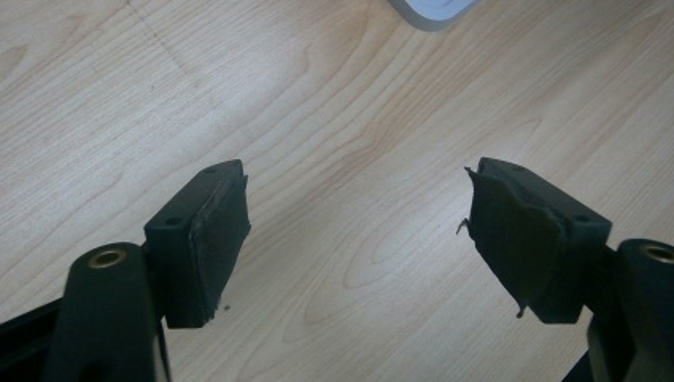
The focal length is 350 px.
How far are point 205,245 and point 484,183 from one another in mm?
76

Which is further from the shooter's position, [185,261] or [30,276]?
[30,276]

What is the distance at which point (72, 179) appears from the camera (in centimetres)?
19.0

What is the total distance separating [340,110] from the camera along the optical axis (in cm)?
21.8

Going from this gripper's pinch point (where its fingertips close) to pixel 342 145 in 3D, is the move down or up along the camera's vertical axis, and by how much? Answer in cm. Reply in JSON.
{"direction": "up", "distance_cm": 2.4}

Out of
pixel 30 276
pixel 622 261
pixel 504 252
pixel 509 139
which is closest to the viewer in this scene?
pixel 622 261

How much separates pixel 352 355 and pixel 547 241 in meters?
0.150

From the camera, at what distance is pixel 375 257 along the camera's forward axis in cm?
20.5

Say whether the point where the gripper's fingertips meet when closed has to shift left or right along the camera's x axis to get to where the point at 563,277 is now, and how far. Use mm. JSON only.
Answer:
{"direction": "right", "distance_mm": 44}

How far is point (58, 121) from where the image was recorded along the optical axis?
0.194 m

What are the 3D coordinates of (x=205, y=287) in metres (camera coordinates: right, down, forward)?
(-0.029, 0.021, 0.077)

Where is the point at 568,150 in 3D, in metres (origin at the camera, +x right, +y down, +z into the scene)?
(0.159, -0.028, 0.235)

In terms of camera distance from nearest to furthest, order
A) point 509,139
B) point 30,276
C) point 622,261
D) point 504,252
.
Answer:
point 622,261
point 504,252
point 30,276
point 509,139

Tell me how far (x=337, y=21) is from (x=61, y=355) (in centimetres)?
22.8

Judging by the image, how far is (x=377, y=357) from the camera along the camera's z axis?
196 millimetres

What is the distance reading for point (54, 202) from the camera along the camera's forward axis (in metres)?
0.187

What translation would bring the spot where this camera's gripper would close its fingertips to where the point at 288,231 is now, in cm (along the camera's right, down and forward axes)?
(-3.3, 2.8, 9.3)

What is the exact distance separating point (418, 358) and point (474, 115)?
15.7cm

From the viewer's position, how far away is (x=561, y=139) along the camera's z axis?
0.236 m

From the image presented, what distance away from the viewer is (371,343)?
0.197 m

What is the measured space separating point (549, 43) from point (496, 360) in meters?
0.220

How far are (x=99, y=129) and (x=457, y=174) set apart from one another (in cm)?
21.6

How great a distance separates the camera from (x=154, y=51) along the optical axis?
208 mm

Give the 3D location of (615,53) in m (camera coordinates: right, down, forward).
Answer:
(0.207, -0.103, 0.255)

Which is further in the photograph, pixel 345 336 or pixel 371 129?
pixel 371 129

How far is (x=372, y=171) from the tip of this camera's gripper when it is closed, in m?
0.108

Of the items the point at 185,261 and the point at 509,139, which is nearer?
the point at 185,261
